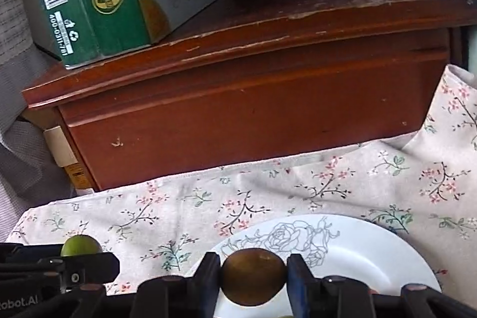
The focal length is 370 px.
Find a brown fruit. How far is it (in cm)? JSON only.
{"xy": [252, 277], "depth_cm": 13.2}
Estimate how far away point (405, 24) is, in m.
0.294
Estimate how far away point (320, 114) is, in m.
0.377
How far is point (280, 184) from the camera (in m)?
0.391
